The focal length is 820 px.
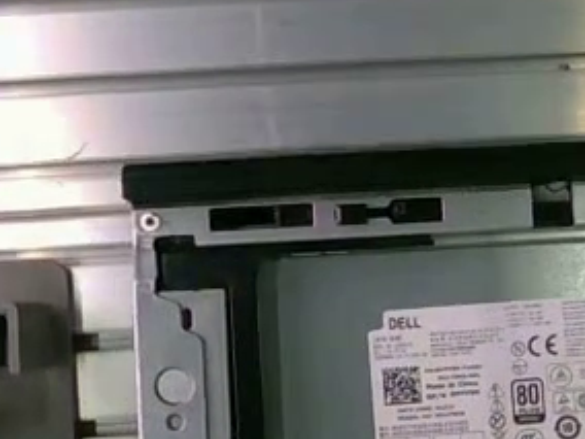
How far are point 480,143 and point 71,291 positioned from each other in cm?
20.2

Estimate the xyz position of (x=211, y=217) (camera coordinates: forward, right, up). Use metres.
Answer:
(0.211, -0.021, 0.000)

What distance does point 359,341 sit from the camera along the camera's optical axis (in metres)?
0.22

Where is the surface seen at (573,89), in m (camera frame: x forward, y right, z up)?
(0.386, 0.133, 0.061)

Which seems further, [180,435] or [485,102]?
[485,102]

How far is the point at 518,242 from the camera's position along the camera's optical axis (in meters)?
0.22

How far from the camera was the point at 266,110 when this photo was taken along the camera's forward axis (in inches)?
15.20

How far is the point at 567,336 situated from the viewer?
8.54 inches

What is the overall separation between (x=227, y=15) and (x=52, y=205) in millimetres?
121

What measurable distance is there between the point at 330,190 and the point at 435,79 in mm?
194

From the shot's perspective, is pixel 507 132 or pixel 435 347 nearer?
pixel 435 347

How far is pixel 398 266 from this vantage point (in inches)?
8.60

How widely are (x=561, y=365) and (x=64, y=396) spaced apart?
23.6cm

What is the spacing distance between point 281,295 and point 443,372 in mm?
48

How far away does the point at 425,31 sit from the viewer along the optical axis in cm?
39.0

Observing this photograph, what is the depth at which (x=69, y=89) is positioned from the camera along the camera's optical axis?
0.39m

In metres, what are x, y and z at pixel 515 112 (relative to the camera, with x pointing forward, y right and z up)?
(0.385, 0.105, 0.050)

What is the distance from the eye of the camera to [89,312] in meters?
0.38

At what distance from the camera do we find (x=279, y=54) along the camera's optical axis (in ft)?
1.28

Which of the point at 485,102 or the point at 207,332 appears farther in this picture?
the point at 485,102

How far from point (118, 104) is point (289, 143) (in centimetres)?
8.2
